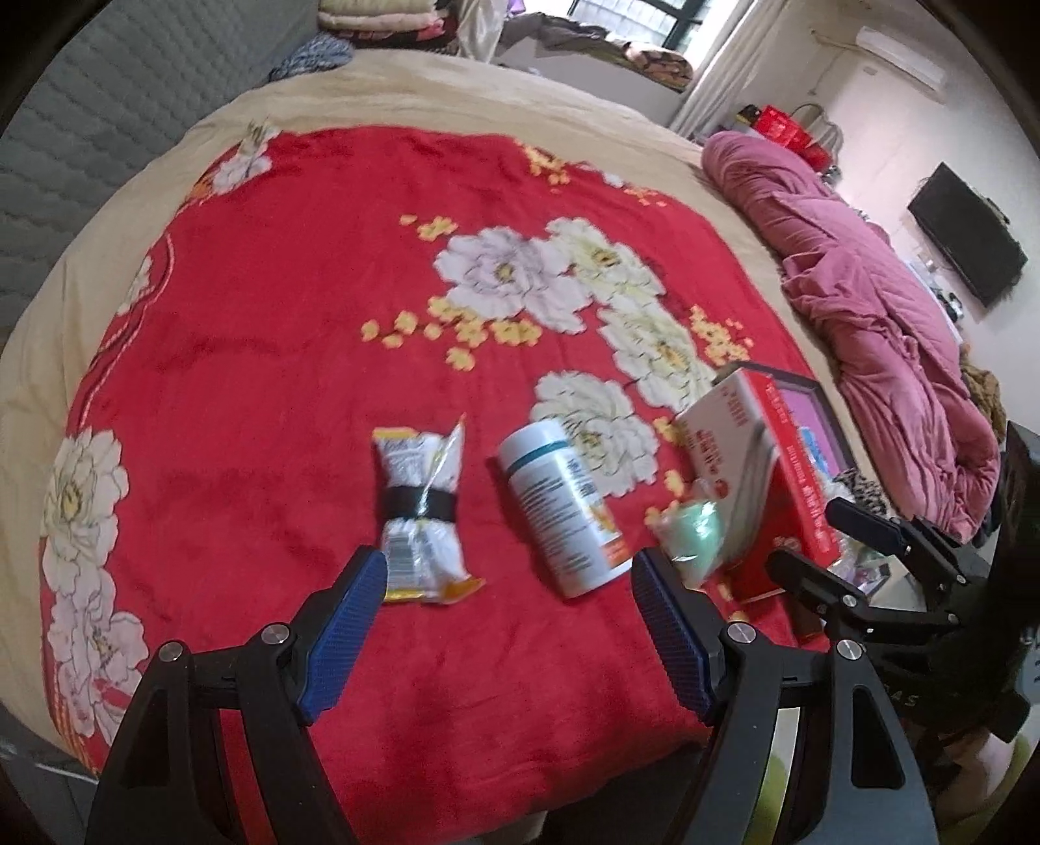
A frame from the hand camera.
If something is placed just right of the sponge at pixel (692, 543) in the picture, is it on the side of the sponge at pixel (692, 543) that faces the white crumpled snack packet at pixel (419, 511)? no
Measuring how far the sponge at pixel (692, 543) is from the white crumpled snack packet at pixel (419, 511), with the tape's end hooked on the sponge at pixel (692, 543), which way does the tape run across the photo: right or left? left
